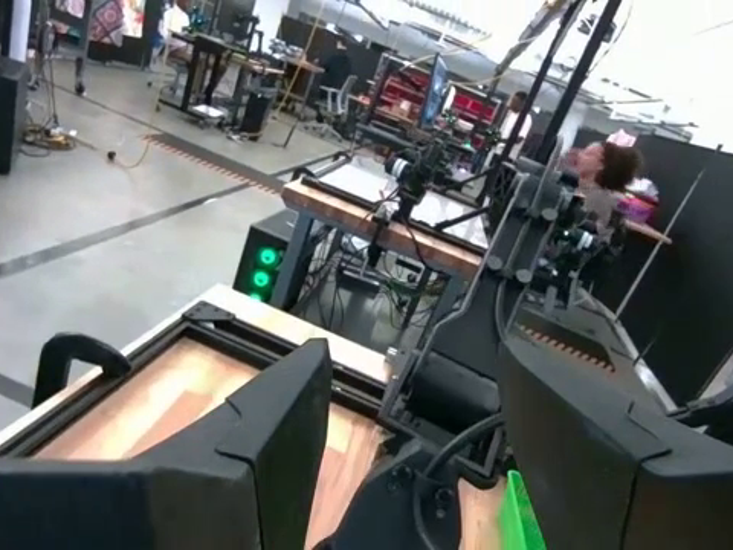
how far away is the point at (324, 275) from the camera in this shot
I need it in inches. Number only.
107.3
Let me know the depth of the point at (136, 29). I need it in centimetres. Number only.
584.5
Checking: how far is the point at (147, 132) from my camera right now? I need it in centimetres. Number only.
470.1
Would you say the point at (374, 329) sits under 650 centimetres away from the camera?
yes
